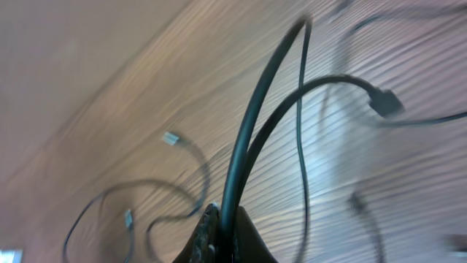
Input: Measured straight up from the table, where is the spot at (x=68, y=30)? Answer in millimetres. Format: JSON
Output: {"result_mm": 124}
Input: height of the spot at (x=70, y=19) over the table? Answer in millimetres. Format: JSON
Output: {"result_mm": 132}
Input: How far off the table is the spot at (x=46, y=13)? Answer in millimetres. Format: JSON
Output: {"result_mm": 160}
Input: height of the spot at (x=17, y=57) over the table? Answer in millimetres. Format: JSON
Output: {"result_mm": 157}
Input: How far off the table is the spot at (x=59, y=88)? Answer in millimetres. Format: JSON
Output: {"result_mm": 70}
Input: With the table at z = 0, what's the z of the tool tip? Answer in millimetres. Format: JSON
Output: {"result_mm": 252}
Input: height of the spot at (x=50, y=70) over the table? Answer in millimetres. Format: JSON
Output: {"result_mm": 107}
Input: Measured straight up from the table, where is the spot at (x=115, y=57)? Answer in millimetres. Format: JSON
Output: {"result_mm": 26}
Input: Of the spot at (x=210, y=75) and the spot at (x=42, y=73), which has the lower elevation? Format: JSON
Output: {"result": "spot at (x=210, y=75)"}
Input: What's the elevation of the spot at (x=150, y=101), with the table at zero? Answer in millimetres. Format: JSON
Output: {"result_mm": 0}
